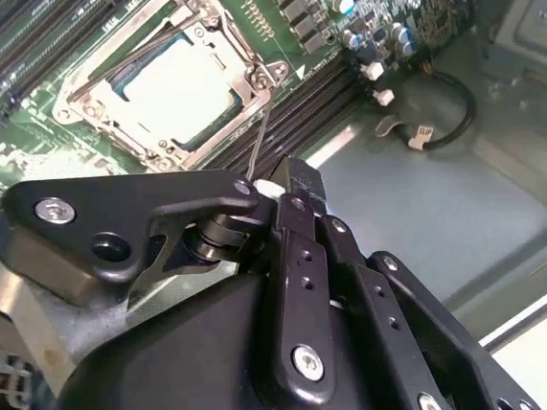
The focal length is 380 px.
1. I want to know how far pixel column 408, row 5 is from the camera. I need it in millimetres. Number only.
204
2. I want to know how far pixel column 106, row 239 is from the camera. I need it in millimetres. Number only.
72
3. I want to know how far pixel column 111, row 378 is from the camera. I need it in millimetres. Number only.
54
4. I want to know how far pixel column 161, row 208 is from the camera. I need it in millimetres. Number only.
87
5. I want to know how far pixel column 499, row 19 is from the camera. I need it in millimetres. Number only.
186
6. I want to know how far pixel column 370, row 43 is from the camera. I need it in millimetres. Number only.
208
